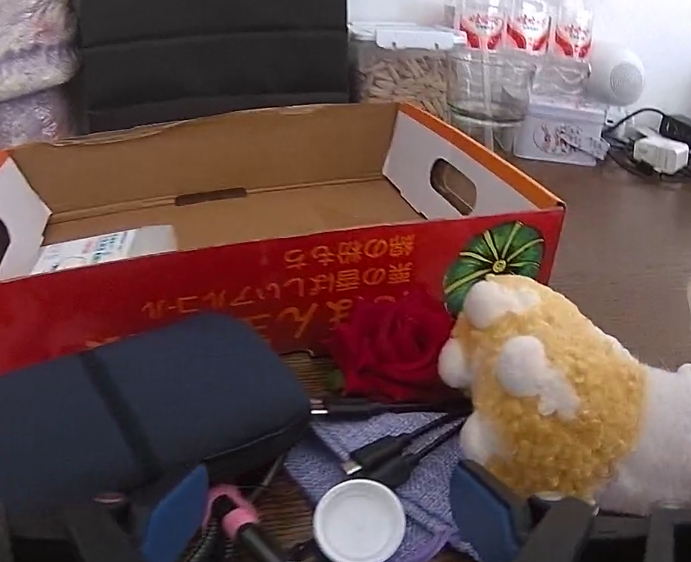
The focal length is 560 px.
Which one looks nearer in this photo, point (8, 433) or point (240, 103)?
point (8, 433)

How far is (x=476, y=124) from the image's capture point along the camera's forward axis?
50.1 centimetres

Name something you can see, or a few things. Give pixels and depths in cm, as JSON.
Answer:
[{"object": "navy fabric zip pouch", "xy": [109, 412], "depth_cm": 16.6}, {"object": "red cardboard box", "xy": [229, 288], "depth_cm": 23.6}]

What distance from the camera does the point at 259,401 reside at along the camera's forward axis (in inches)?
7.61

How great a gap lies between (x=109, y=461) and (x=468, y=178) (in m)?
0.29

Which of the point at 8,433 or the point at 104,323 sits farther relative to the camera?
the point at 104,323

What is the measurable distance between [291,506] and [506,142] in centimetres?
42.2

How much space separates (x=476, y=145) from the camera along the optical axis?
1.157 feet

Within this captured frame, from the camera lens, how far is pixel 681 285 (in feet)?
1.17

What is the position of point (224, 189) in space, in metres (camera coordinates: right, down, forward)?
(-0.098, -0.076, 0.449)

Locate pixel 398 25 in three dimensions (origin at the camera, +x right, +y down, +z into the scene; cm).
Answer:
(6.0, -28.7, 57.9)

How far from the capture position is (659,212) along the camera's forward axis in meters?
0.47

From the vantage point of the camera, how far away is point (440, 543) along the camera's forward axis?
172 mm

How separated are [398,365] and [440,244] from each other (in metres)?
0.06

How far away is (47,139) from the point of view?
0.51 m

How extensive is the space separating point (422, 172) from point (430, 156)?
0.054ft

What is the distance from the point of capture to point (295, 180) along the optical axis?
46.4 cm

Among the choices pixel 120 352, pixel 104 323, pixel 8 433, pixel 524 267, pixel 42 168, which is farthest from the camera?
pixel 42 168
